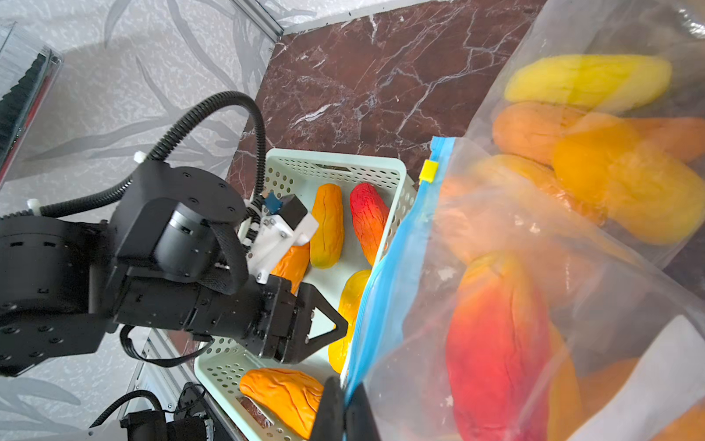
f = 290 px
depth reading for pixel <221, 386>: 39.9 cm
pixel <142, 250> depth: 18.7 cm
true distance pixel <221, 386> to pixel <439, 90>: 48.8 cm
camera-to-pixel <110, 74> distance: 53.7 cm
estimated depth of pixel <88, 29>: 50.0 cm
